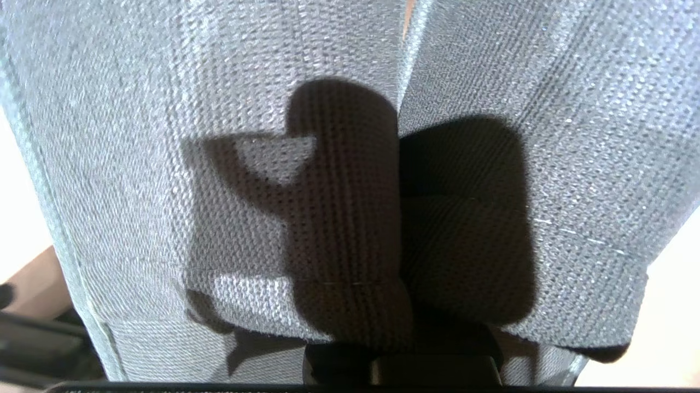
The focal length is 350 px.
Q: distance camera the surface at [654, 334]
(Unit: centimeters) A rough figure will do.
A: 47 centimeters.
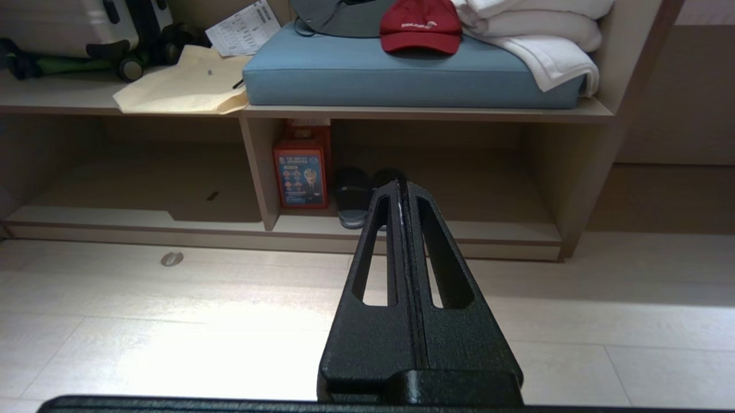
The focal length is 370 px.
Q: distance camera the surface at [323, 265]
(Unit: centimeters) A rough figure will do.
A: 103 centimeters.
